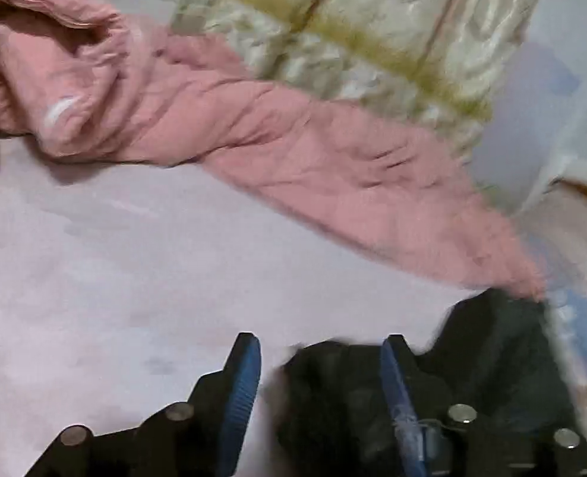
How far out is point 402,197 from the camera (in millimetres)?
680

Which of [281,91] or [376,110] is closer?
[281,91]

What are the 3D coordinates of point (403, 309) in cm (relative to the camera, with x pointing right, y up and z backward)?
(15.7, -10.2, -50.0)

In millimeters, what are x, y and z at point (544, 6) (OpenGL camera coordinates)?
(1048, 1013, -1045)

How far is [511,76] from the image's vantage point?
1.206m

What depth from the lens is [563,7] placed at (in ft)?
3.387

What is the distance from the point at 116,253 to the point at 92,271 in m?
0.043

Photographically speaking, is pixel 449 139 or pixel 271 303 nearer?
pixel 271 303

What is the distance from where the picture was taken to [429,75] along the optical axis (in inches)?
45.80

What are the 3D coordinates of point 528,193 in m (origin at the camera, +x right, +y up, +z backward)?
(1.089, 0.217, -1.438)

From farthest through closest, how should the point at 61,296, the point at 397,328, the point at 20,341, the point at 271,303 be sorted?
the point at 397,328 → the point at 271,303 → the point at 61,296 → the point at 20,341

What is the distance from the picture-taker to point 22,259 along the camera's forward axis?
0.890 ft

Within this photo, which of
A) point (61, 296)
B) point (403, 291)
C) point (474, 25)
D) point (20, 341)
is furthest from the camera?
point (474, 25)

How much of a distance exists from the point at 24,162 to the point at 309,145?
483mm

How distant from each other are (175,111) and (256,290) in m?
0.329

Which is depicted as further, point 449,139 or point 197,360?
point 449,139

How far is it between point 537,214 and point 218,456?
1.447 metres

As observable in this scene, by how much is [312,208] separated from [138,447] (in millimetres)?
542

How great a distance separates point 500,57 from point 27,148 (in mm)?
1486

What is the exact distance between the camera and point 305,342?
364 millimetres

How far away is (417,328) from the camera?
1.553 ft

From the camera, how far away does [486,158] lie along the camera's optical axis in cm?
137.6

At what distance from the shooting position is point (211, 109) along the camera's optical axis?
1.881ft
